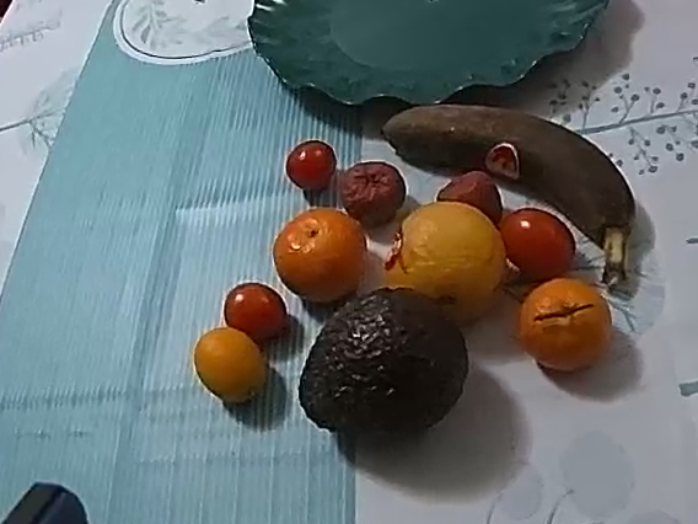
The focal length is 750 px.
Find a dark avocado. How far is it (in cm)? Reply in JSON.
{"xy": [385, 365], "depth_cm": 28.8}
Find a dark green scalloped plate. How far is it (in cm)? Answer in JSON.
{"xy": [431, 6], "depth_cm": 48.4}
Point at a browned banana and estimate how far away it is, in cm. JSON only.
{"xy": [517, 160], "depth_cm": 36.9}
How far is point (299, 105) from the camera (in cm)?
46.2
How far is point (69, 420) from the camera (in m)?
0.36
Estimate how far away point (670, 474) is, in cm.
29.2
